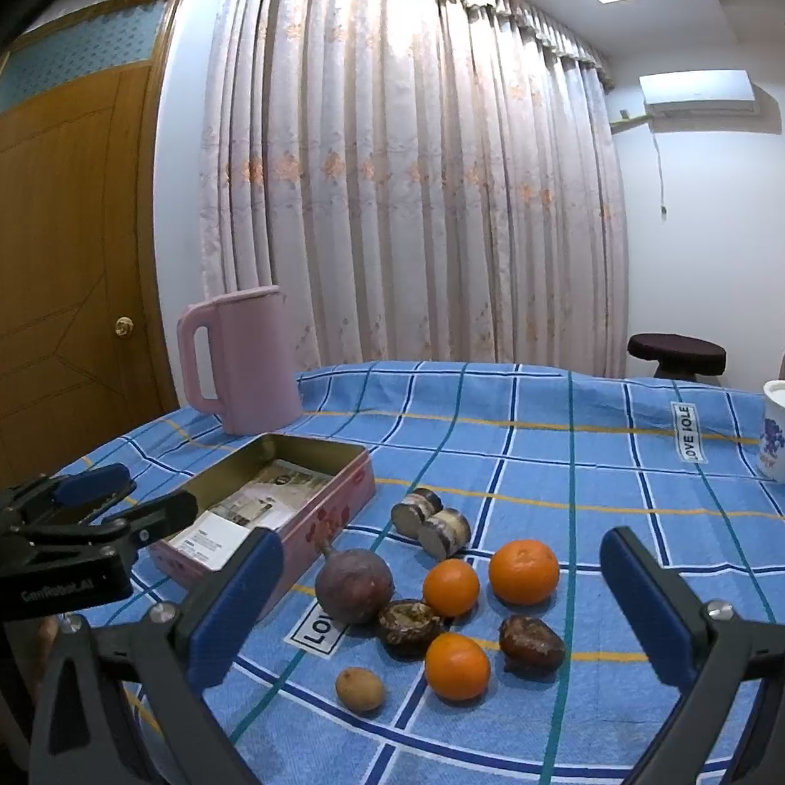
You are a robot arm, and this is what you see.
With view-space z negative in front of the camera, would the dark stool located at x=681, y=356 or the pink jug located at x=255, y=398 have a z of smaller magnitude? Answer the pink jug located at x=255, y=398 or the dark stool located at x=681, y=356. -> the pink jug
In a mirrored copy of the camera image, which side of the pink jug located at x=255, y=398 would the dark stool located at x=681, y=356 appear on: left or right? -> left
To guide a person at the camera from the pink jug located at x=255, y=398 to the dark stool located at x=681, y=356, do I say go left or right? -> right
